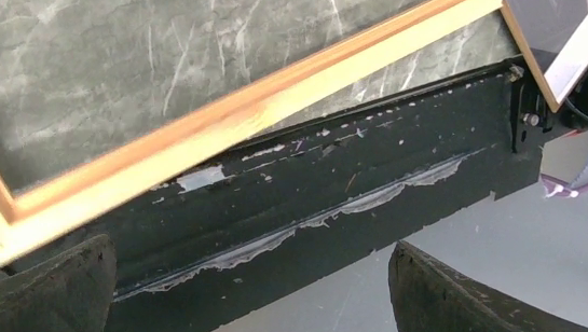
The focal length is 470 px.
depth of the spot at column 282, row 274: 341 mm
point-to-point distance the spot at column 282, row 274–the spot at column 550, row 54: 294 mm
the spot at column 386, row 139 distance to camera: 363 mm
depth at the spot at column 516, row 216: 483 mm
